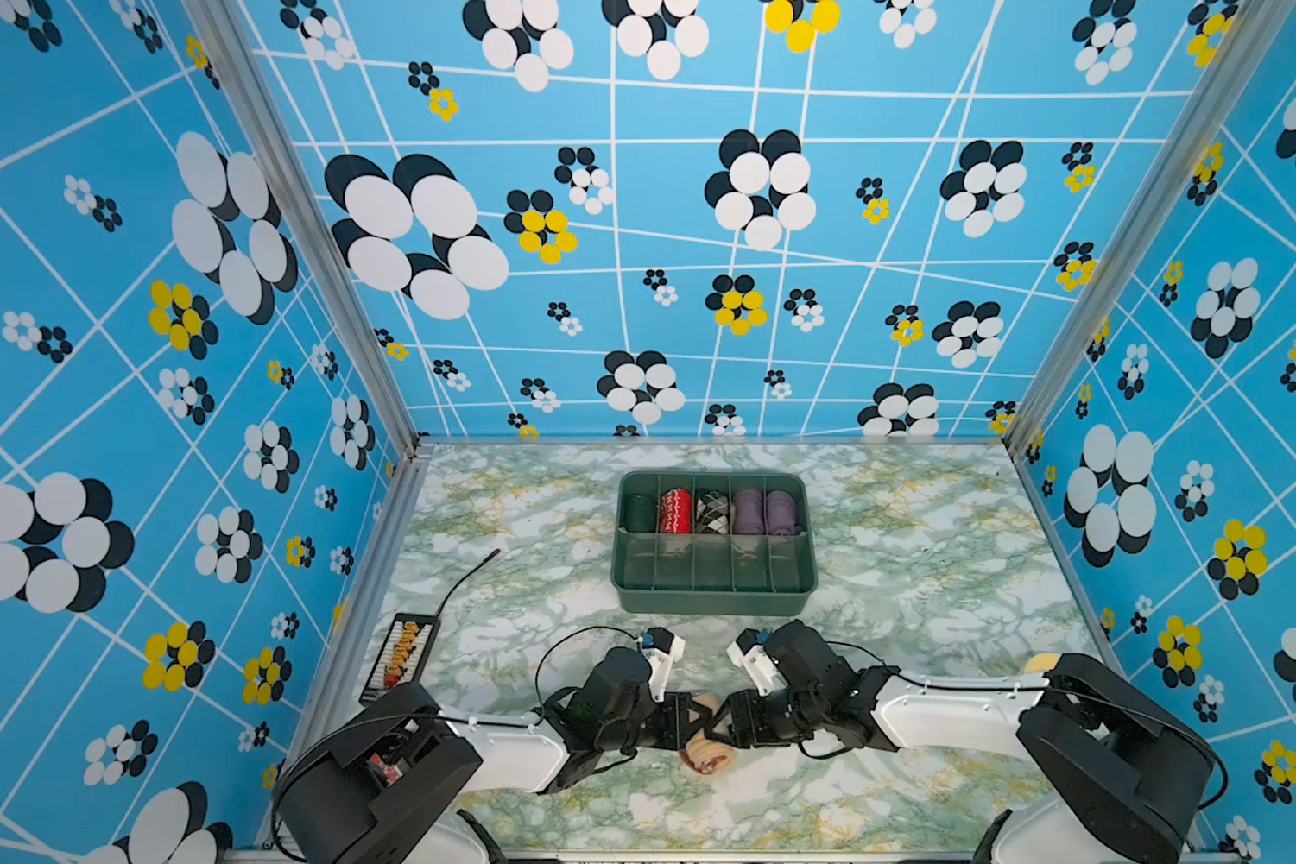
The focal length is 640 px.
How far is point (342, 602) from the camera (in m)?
1.05
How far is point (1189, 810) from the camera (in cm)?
44.2
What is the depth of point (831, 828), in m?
0.80
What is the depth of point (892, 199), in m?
0.92
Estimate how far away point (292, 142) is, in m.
0.85
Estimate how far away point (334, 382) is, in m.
1.02
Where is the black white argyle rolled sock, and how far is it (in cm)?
(711, 507), 104.4 cm
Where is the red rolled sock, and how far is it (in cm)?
(677, 505), 104.8 cm
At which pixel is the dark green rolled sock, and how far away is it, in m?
(641, 510), 1.050 m
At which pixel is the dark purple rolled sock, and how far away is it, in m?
(780, 505), 1.046 m
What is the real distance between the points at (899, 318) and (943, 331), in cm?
8.6
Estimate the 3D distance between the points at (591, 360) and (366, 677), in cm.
62.4
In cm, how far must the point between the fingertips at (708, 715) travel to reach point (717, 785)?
8.9
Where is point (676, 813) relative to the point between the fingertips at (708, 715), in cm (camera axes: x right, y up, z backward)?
-4.4, -10.9, 4.9
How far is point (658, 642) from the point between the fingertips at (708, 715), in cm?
13.5
